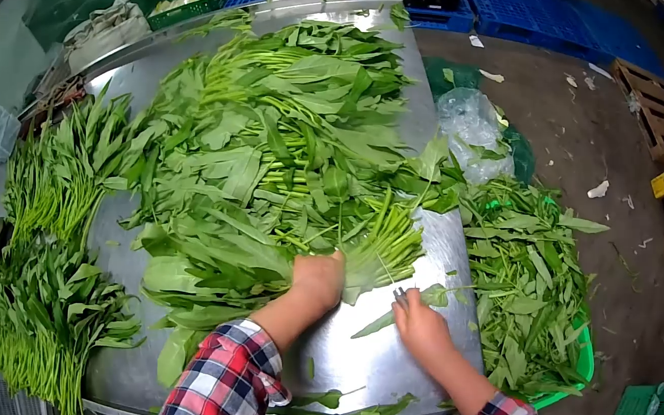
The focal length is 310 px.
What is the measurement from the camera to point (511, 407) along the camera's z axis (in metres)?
0.270

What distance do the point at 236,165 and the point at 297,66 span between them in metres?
0.232

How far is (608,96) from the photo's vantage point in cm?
152.2

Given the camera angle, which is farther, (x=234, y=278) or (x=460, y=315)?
(x=460, y=315)

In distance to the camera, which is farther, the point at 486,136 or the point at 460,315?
the point at 486,136

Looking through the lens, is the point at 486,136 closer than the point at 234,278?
No

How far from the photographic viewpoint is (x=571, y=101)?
1470 mm

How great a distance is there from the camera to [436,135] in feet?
1.907

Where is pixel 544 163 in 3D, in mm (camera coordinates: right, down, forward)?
(1120, -262, 1378)

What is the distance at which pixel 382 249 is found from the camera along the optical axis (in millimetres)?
490

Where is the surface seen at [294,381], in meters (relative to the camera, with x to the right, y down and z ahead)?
(-0.071, 0.278, 0.452)

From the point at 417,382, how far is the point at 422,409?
0.050 metres

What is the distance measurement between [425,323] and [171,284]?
350 mm

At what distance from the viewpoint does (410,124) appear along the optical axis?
2.001ft

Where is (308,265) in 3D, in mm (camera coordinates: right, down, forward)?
(-34, 82, 442)

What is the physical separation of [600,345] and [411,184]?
1424mm

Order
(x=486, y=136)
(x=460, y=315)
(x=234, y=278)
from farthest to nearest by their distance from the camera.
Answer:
1. (x=486, y=136)
2. (x=460, y=315)
3. (x=234, y=278)

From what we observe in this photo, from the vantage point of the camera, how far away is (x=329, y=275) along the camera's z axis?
16.78 inches

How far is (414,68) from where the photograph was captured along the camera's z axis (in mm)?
672

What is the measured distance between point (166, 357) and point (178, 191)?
1.183ft

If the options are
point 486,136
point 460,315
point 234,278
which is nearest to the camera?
point 234,278

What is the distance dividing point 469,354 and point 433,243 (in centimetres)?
20.5

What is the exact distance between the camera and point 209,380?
238 millimetres
